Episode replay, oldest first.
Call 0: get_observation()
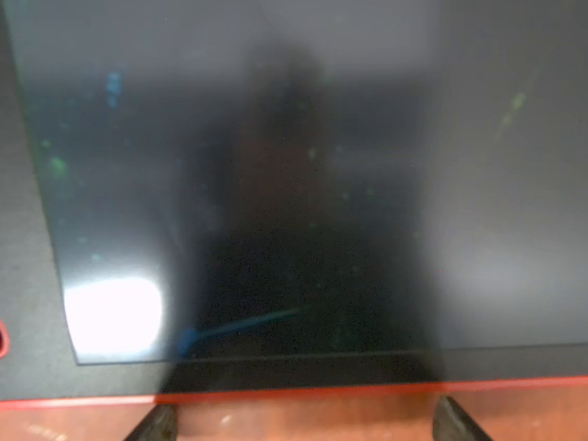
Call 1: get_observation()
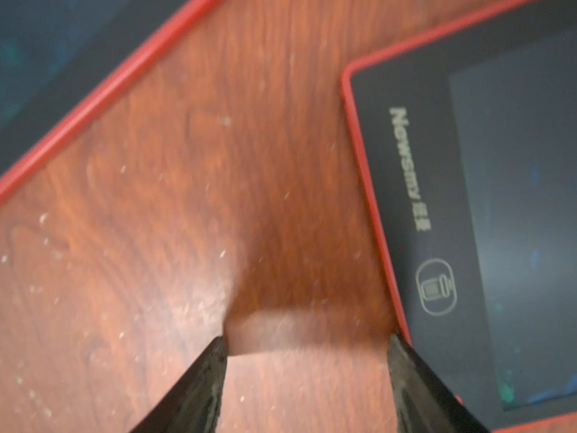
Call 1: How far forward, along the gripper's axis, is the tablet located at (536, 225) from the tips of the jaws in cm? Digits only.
1.2
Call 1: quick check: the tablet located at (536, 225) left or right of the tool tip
right
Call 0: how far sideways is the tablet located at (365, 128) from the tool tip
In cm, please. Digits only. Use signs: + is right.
1.1
